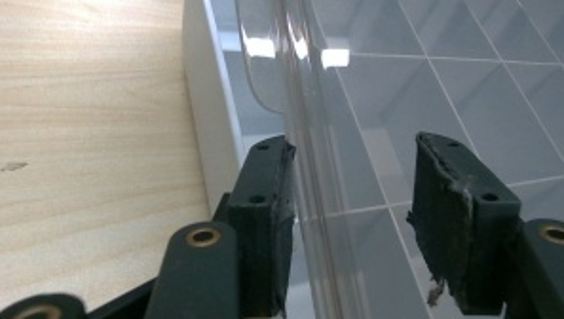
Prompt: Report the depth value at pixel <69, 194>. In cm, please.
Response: I'd say 18.5 centimetres.

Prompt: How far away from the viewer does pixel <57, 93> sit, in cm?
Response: Around 20.6 centimetres.

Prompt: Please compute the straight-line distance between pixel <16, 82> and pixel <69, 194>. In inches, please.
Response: They're about 2.5 inches apart.

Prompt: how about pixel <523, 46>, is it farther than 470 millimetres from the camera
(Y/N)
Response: N

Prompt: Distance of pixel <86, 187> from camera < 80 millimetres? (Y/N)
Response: N

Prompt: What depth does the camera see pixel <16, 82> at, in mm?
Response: That's 202 millimetres.

